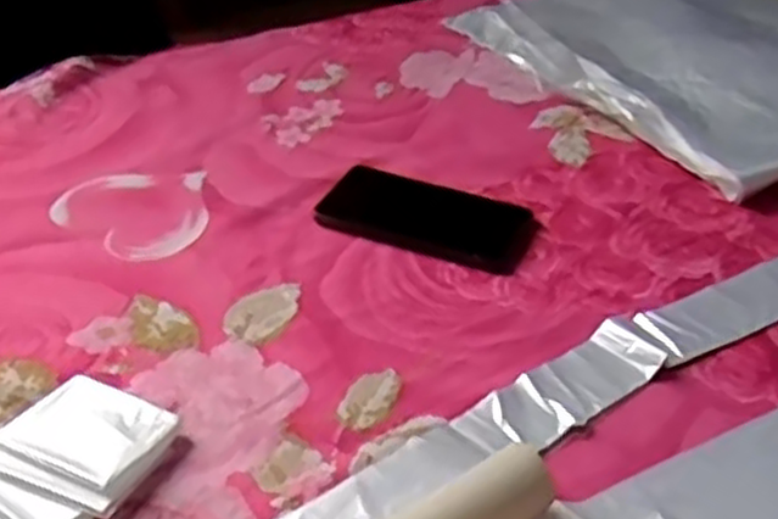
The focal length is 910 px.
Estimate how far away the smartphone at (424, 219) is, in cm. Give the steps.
Opposite edges: (327, 192), (528, 247)
Physical span across the line of sight ≈ 16.6 cm
Apparent span = √((528 - 327)² + (247 - 192)²) = 208 px
Distance from the camera = focal length × physical span / apparent span = 910 × 16.6 / 208 = 72.6 cm
